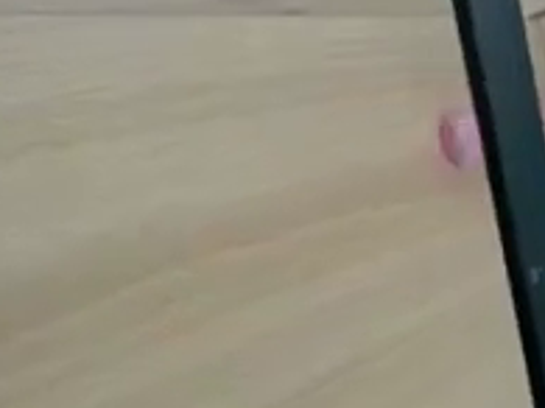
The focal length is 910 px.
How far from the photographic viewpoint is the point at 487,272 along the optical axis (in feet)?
1.426

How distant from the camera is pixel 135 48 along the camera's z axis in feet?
0.944

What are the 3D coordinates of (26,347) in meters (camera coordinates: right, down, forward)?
(-0.063, 0.038, 0.239)

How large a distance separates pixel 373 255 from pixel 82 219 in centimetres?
13.9

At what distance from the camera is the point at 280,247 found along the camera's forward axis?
1.058ft

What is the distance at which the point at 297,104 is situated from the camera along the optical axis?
1.128 feet

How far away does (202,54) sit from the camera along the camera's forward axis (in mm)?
310

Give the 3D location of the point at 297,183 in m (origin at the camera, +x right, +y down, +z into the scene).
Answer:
(0.010, -0.007, 0.336)

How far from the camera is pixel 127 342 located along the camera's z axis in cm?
26.3

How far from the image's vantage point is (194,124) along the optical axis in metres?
0.301

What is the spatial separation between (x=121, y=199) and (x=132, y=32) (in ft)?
0.171

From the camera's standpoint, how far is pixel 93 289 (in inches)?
10.19

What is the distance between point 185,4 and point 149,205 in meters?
0.070

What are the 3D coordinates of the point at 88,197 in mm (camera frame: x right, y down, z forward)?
(-51, -1, 263)

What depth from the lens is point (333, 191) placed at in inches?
13.83

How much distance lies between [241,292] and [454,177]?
16.0 centimetres
